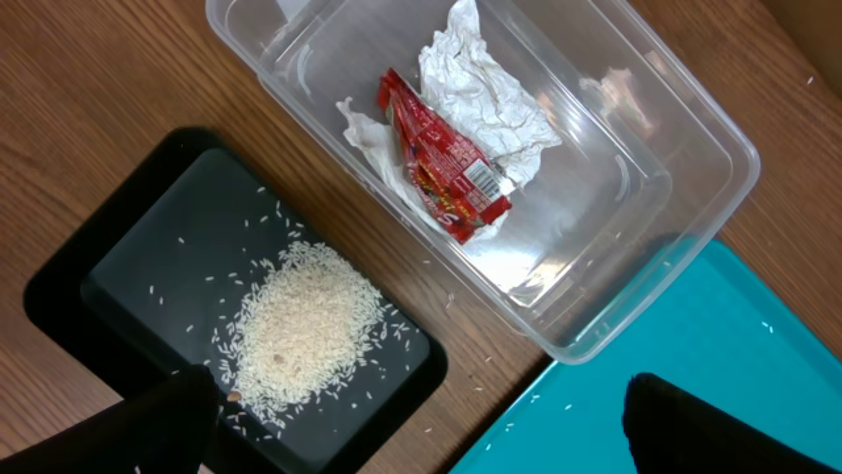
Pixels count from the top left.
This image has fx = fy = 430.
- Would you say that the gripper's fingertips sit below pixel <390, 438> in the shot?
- No.
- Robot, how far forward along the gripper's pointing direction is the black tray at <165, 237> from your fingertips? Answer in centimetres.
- The black tray at <165, 237> is 23.4cm ahead.
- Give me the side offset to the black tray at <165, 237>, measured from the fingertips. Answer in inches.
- I'd say 8.1in to the left.
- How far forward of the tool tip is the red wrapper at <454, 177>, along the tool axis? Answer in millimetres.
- 232mm in the pointing direction.
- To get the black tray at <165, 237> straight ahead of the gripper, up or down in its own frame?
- In the end effector's frame, pointing straight at the black tray at <165, 237> requires the gripper to move down.
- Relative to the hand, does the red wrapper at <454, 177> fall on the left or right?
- Right!
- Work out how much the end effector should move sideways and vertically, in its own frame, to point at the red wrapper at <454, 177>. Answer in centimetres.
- It's 2.4cm to the right and 2.6cm down in the gripper's frame.
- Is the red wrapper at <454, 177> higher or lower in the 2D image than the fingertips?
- The red wrapper at <454, 177> is higher in the 2D image.
